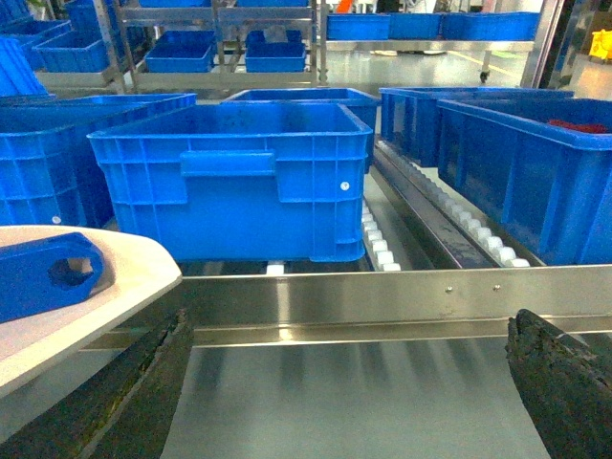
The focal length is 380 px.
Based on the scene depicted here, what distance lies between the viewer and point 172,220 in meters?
0.460

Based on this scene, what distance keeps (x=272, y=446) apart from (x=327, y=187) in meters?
0.459

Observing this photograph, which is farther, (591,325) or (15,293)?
(591,325)

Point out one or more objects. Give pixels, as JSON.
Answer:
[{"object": "flat steel shelf rail", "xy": [382, 297]}]

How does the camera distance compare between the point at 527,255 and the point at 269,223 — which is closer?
the point at 269,223

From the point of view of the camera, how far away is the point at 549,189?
46.4 centimetres

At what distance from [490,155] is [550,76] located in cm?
63.0

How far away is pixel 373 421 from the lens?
2.219ft

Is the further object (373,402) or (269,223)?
(373,402)

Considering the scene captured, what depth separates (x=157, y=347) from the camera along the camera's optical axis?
8.1 centimetres

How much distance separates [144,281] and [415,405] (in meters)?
0.592

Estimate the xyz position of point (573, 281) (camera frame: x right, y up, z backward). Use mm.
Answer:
(309, -52, -446)

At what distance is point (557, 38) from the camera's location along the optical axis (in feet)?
3.270

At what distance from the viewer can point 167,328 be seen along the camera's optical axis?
0.087 meters

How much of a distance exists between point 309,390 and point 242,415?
13.1cm

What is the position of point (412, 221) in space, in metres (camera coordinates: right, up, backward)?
(0.167, 0.027, -0.627)

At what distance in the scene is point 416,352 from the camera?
810 millimetres

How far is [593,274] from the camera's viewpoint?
17.44 inches
